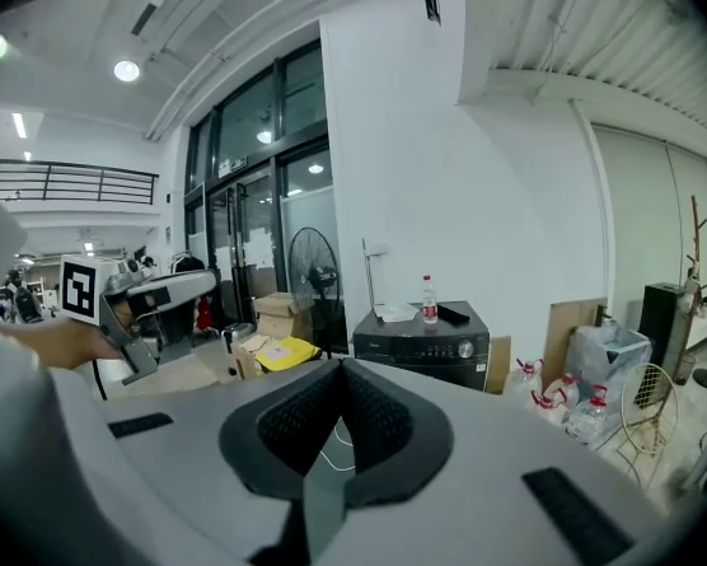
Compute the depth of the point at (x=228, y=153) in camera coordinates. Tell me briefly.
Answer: I'd estimate 7.9 ft.
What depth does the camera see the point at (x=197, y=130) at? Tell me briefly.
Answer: Roughly 8.8 ft.
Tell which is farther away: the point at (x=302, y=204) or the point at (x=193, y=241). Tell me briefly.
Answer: The point at (x=193, y=241) sits farther back.
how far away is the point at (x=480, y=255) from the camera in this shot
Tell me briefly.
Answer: The camera is 4.0 ft from the point at (x=480, y=255).
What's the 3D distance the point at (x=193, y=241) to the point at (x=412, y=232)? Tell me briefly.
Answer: Roughly 13.0 ft.
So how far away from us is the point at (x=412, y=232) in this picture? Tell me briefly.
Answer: 4.5 ft.
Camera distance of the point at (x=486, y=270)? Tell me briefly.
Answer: The camera is 4.0 ft from the point at (x=486, y=270).
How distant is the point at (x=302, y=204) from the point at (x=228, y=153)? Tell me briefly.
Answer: approx 6.5 ft
